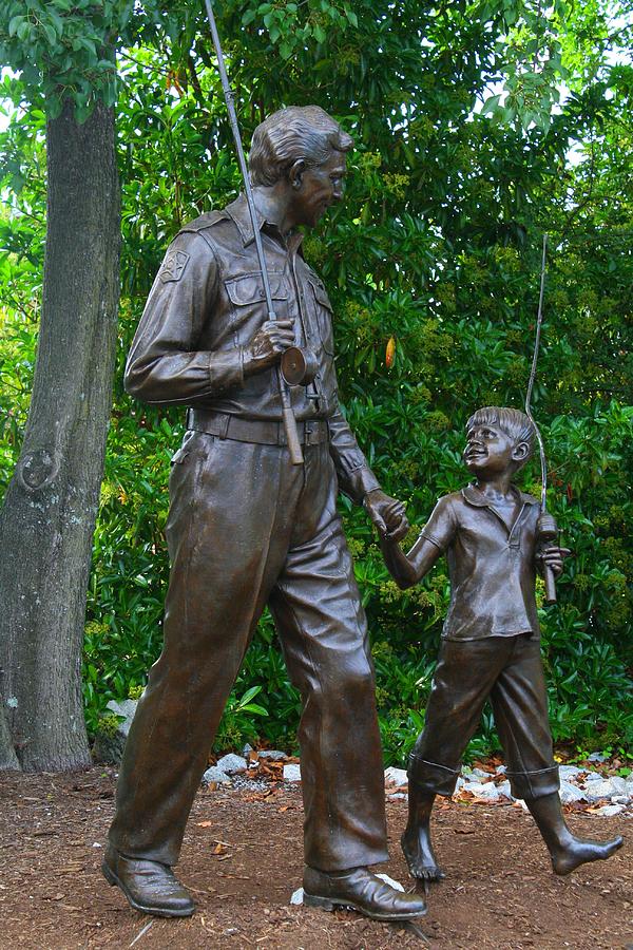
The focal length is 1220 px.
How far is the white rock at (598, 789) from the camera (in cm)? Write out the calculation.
Endpoints: (585, 794), (613, 787)
Actual size ≈ 16.6 cm
Size in the image = √((613 - 585)² + (794 - 787)²) = 29 px
Depth = focal length × actual size / size in the image = 1220 × 16.6 / 29 = 698.3 cm
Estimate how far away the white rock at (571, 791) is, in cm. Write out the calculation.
Endpoints: (558, 792), (585, 792)
Actual size ≈ 14.6 cm
Size in the image = 585 - 558 = 27 px
Depth = focal length × actual size / size in the image = 1220 × 14.6 / 27 = 659.7 cm
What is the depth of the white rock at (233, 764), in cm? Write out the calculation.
Endpoints: (216, 764), (247, 764)
Actual size ≈ 17.8 cm
Size in the image = 247 - 216 = 31 px
Depth = focal length × actual size / size in the image = 1220 × 17.8 / 31 = 700.5 cm
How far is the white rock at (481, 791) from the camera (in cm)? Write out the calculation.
Endpoints: (463, 790), (498, 788)
Actual size ≈ 19.0 cm
Size in the image = √((498 - 463)² + (790 - 788)²) = 35 px
Depth = focal length × actual size / size in the image = 1220 × 19.0 / 35 = 662.3 cm
